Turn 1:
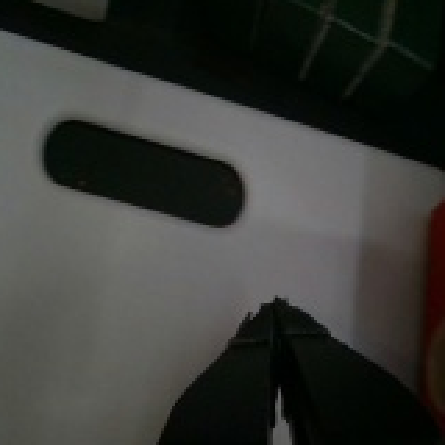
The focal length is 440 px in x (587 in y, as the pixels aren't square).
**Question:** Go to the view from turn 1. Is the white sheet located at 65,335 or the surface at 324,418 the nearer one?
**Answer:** The surface at 324,418

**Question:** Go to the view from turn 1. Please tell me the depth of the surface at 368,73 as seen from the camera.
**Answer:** 17.9 centimetres

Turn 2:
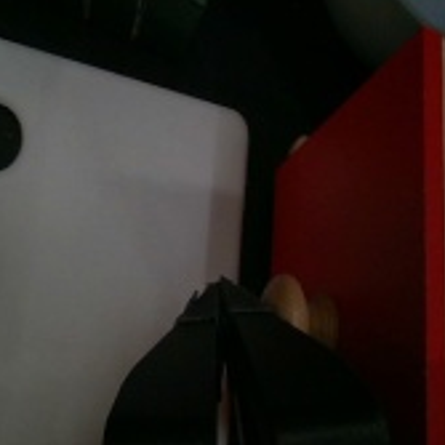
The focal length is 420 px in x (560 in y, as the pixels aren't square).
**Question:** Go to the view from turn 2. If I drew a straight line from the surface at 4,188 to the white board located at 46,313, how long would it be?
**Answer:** 4.0 centimetres

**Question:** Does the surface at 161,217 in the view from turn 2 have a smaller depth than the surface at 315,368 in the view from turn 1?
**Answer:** No

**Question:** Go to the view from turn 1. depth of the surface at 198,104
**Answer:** 19.0 centimetres

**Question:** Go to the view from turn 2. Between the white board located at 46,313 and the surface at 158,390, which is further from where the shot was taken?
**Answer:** The white board located at 46,313

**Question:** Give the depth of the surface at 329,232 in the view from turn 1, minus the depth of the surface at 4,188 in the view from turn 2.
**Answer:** 2.7 centimetres

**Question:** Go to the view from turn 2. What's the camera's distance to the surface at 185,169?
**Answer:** 18.4 centimetres

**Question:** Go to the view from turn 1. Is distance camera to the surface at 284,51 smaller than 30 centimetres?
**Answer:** Yes

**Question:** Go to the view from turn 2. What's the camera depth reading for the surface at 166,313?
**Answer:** 16.9 centimetres

